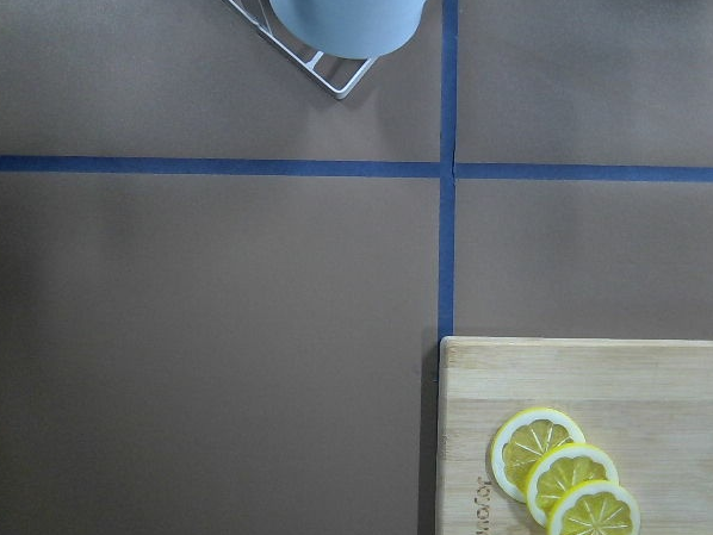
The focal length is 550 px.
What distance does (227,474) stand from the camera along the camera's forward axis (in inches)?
13.75

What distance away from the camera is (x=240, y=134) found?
34.7 cm

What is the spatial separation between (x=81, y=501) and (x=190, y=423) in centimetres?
8.3

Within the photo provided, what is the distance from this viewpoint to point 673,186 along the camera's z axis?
353 mm

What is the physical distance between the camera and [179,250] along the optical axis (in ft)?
1.14

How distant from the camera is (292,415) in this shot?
35.0cm

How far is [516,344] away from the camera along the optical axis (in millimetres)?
339

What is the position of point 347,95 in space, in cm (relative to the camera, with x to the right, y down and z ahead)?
(-0.6, -10.8, 34.9)

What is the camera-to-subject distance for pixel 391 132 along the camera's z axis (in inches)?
13.75

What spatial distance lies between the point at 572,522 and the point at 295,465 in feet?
0.57

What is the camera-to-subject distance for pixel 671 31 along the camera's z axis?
35.2 centimetres

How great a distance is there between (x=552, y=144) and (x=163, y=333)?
27.2 centimetres

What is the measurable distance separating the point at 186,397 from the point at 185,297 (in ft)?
0.20

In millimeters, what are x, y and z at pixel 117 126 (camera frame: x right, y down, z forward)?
(-148, -87, 346)

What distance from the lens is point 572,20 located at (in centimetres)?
35.1

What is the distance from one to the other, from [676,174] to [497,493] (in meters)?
0.23

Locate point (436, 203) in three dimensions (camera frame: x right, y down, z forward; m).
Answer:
(0.051, -0.041, 0.350)

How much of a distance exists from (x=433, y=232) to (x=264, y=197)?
10.9cm
